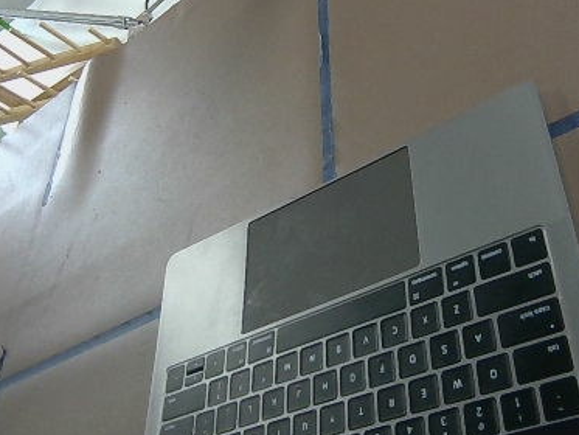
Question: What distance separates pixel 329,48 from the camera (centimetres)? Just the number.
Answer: 55.9

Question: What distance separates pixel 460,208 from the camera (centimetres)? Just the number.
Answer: 38.8

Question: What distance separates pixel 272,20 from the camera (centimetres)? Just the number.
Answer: 64.0

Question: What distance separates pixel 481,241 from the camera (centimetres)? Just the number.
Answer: 36.9

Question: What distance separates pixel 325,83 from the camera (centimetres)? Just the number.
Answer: 54.3

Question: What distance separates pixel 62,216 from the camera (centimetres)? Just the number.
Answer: 75.7

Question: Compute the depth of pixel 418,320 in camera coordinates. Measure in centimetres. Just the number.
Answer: 37.5

